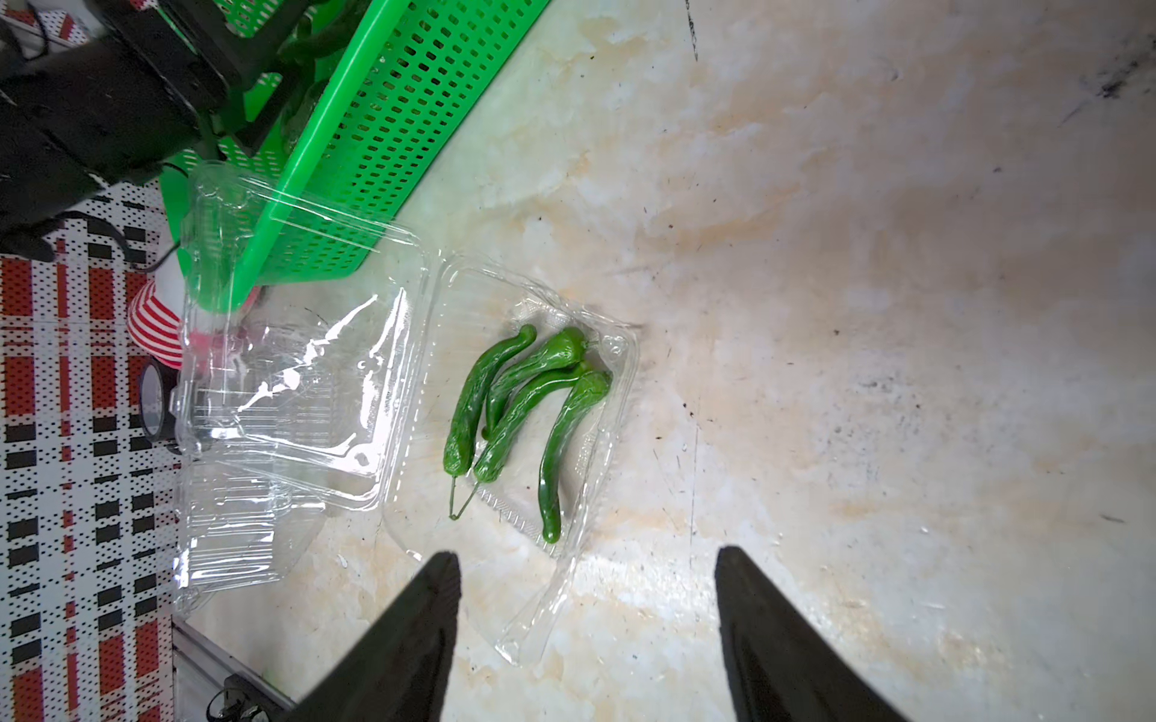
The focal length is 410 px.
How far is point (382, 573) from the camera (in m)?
0.346
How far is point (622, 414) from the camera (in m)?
0.234
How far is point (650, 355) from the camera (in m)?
0.226
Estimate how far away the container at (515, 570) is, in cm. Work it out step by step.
Actual size: about 22.4 cm
Edge pixels: (462, 604), (547, 287)
Size in pixels = sqrt((547 - 462)^2 + (604 - 287)^2) = 328 px
Depth = focal length * actual size / size in pixels = 410 * 22.4 / 328 = 28.0 cm
